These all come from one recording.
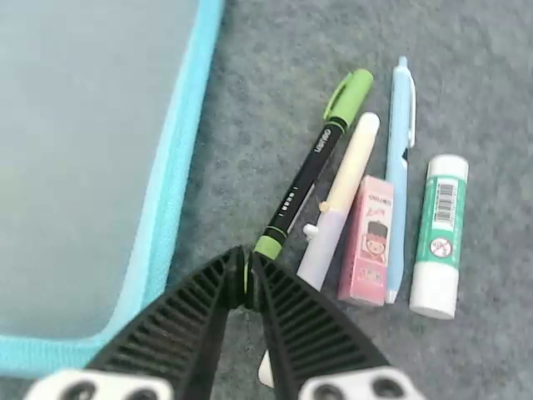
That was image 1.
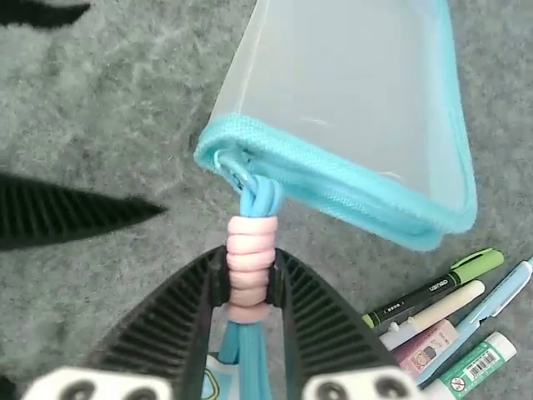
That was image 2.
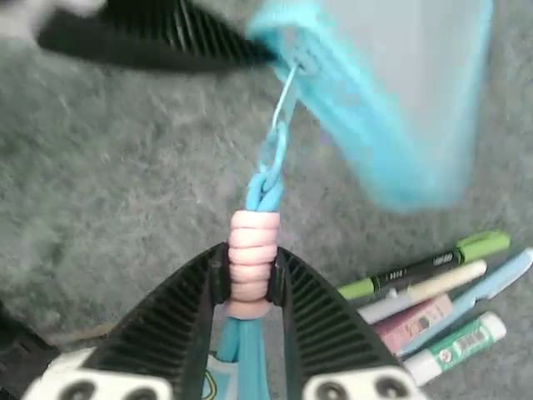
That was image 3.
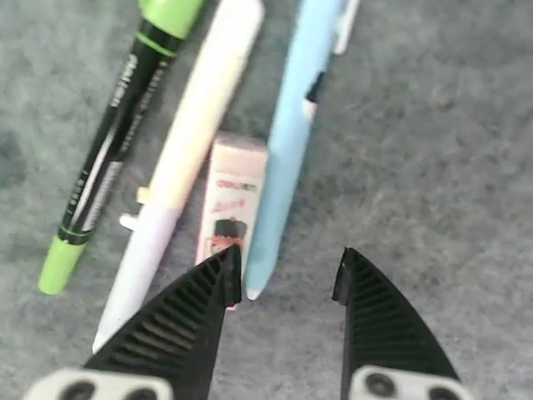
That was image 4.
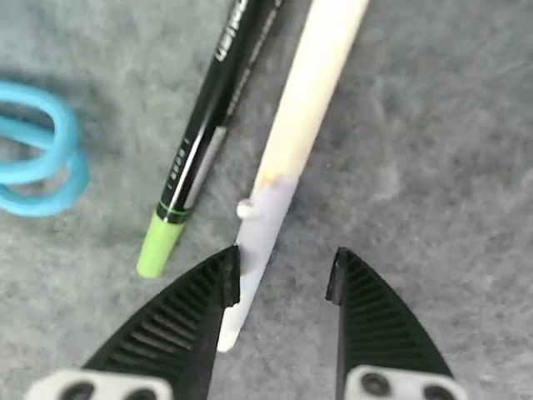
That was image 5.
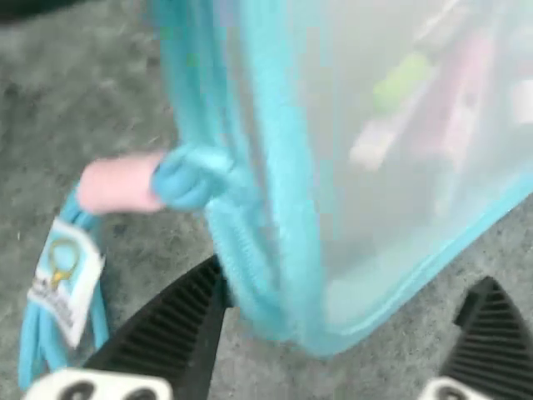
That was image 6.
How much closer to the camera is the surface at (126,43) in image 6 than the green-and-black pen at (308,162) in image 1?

2.8 centimeters.

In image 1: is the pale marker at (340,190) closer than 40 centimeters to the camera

Yes.

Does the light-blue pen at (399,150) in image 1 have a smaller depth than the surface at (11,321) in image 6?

No.

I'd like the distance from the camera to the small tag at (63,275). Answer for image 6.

11.7 centimeters.

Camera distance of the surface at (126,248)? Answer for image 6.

16.0 centimeters.

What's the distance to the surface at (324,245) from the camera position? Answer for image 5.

12.8 centimeters.

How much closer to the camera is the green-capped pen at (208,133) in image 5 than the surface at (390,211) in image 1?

7.8 centimeters.

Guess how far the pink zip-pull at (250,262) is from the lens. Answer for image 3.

12.4 centimeters.

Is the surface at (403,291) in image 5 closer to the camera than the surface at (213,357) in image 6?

No.

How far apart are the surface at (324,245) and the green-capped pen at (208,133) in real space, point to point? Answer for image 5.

5.5 centimeters.

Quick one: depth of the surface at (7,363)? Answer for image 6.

15.1 centimeters.

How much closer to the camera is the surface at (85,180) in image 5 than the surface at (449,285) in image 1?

6.2 centimeters.

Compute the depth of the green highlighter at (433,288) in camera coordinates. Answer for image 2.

28.4 centimeters.

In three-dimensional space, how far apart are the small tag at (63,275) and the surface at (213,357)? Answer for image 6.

5.5 centimeters.

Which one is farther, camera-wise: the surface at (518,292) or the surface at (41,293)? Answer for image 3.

The surface at (518,292).

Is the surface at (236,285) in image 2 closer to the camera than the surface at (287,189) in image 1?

Yes.

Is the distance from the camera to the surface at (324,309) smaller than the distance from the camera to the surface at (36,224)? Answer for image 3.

Yes.

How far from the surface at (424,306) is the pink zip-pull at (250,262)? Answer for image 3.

20.8 centimeters.

